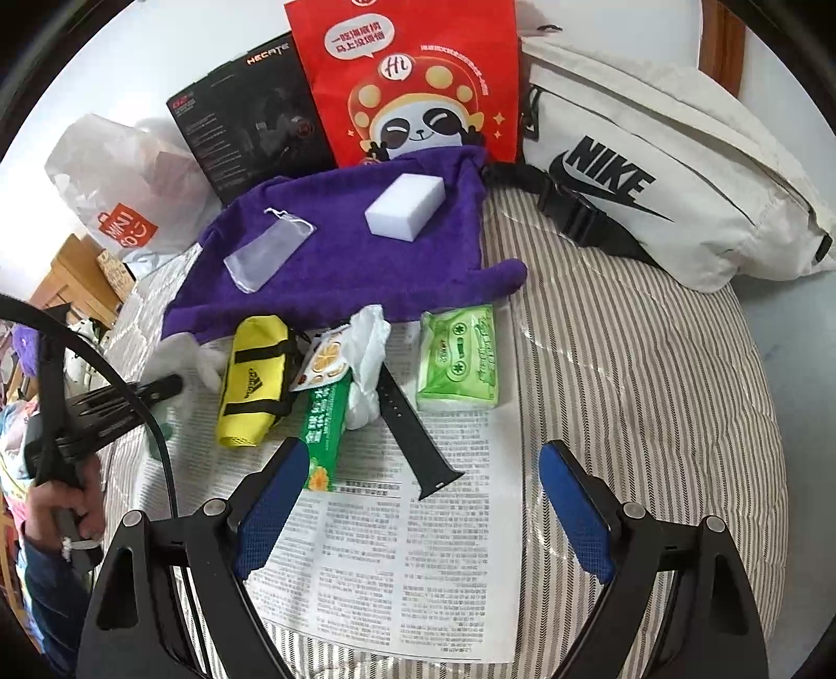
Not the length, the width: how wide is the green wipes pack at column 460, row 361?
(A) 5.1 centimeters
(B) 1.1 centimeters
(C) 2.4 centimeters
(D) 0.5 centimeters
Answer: A
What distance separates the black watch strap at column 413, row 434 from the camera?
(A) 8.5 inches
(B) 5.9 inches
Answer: A
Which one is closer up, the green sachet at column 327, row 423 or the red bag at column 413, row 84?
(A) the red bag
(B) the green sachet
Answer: B
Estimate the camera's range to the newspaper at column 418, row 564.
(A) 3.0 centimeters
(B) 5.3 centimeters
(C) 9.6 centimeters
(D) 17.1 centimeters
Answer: D
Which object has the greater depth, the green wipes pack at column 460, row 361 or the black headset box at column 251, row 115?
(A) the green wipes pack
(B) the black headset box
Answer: B
